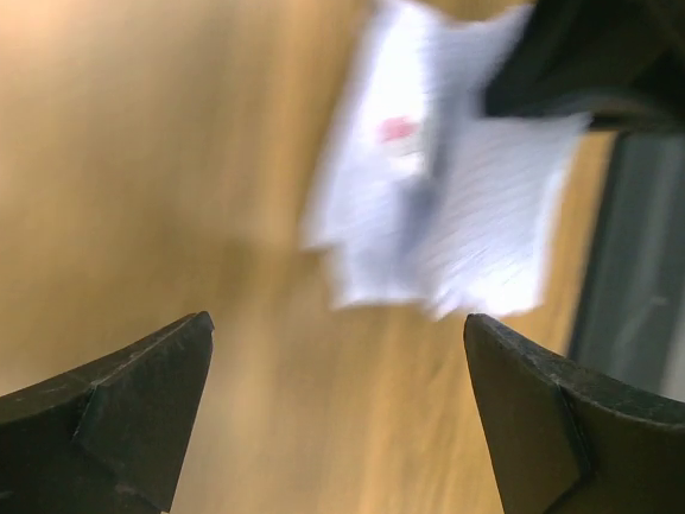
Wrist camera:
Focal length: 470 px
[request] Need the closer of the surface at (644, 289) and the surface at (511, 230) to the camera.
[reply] surface at (511, 230)
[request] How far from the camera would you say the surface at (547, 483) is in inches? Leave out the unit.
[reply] 3.4
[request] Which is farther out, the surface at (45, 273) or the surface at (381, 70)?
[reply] surface at (381, 70)
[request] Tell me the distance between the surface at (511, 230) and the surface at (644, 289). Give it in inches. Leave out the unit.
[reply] 8.2
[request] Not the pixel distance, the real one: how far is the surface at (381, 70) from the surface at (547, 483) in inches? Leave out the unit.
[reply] 6.5
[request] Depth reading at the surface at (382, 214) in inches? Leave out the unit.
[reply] 8.2
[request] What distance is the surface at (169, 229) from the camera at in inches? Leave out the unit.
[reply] 6.7
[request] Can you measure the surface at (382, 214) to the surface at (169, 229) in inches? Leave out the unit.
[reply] 3.5
